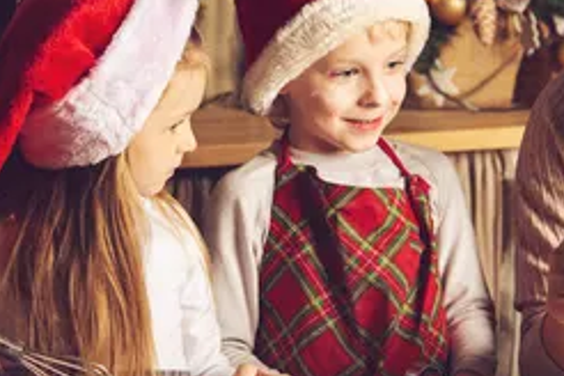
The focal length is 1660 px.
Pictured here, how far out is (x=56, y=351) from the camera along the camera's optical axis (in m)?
1.80

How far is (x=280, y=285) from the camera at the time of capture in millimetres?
2178

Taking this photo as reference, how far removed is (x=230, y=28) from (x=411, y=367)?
1.54m

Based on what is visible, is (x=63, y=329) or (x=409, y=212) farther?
(x=409, y=212)

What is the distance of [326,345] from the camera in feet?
7.10

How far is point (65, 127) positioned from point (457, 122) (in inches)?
57.4

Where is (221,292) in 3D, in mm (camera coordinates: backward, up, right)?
(-2128, -133, -77)

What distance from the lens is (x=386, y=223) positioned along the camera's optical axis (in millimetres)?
2209

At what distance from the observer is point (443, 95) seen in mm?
3290

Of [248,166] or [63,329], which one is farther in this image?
[248,166]

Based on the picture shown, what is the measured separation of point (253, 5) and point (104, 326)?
54 cm

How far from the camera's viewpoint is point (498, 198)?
315 centimetres

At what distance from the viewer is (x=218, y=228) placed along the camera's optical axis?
217cm

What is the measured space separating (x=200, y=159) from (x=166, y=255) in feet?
2.89

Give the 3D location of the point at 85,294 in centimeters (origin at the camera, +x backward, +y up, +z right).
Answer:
(-182, -11, -21)

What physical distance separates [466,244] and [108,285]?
0.60 metres

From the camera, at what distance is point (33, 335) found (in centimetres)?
181

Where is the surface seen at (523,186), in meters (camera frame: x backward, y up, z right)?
(-1.94, 0.00, 0.28)

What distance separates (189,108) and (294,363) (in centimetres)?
41

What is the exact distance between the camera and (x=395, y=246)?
221 centimetres

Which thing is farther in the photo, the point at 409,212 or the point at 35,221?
the point at 409,212
